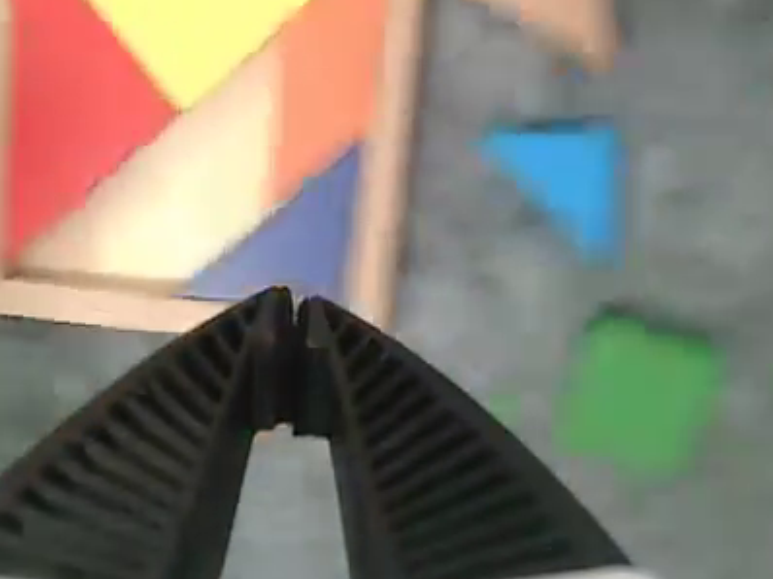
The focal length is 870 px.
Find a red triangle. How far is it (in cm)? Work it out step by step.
Pixel: (86, 103)
Opposite edges: (10, 92), (163, 98)
Size in pixels = √((163 − 10)² + (98 − 92)²) = 153 px
Actual size ≈ 4.3 cm
Distance = focal length × actual size / size in pixels = 870 × 4.3 / 153 = 24.5 cm
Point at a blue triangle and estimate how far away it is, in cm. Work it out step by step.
Pixel: (298, 249)
Opposite edges: (270, 218), (339, 299)
Size in pixels = √((339 − 270)² + (299 − 218)²) = 106 px
Actual size ≈ 2.9 cm
Distance = focal length × actual size / size in pixels = 870 × 2.9 / 106 = 23.8 cm
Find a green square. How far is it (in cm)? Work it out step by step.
Pixel: (641, 389)
Opposite edges: (572, 375), (710, 417)
Size in pixels = √((710 − 572)² + (417 − 375)²) = 144 px
Actual size ≈ 3.7 cm
Distance = focal length × actual size / size in pixels = 870 × 3.7 / 144 = 22.4 cm
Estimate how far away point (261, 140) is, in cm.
23.9
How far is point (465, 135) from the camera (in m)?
0.241
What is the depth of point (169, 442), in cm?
9.3
